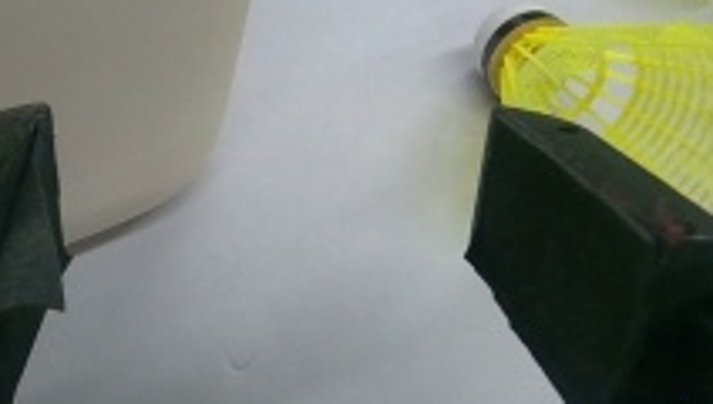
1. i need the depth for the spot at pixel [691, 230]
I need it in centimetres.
8.3
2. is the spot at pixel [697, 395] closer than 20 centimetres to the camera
Yes
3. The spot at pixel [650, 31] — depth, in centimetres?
19.0
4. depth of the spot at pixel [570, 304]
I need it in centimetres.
9.4
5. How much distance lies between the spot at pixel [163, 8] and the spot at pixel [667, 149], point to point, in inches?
5.6
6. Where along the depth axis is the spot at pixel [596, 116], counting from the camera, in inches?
8.5
